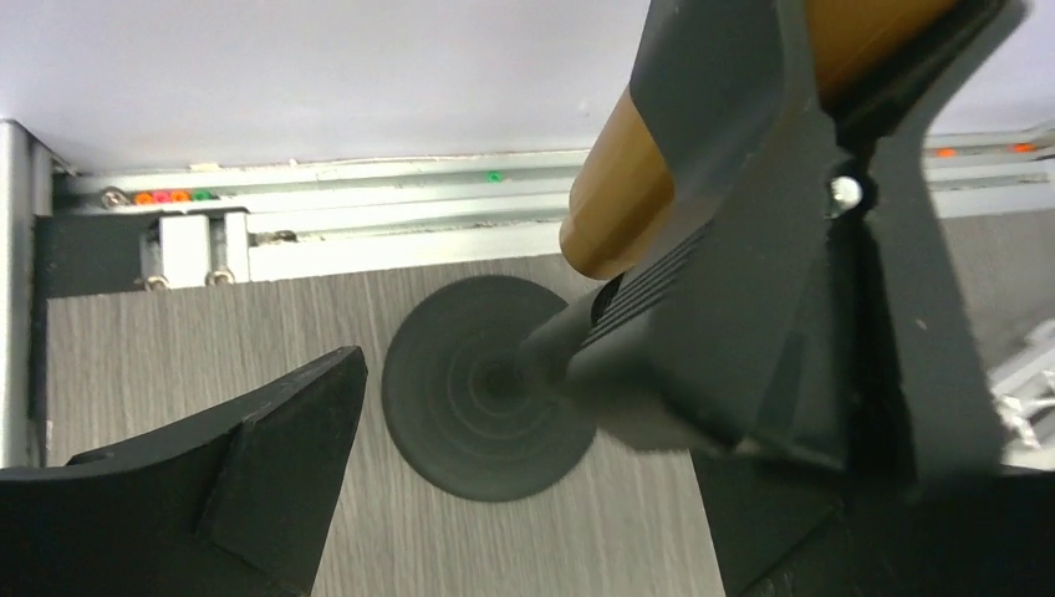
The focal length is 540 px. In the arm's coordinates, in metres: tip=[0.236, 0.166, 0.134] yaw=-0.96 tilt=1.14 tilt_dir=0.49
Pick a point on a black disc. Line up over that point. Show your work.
Black disc: at (485, 438)
Spot straight below the gripper: (516, 365)
Gap right in the picture ~ 0.011 m, after correcting for the viewing angle (in raw pixels, the point is left of the landing spot)
Gap up in the picture ~ -0.019 m
Picture right, in the arm's axes = (cos(yaw), sin(yaw)) = (cos(-0.96), sin(-0.96)) = (0.574, -0.819)
Picture up, in the arm's axes = (-sin(yaw), cos(yaw)) = (0.819, 0.574)
Move = gap right * picture right + gap up * picture up = 0.011 * (0.574, -0.819) + (-0.019) * (0.819, 0.574) = (-0.009, -0.020) m
New position = tip + move = (0.236, 0.166) + (-0.009, -0.020) = (0.227, 0.146) m
Length of the move = sqrt((-0.009)**2 + (-0.020)**2) = 0.022 m
Lined up before the move (within 0.02 m)? 0.022 >= 0.02, so no
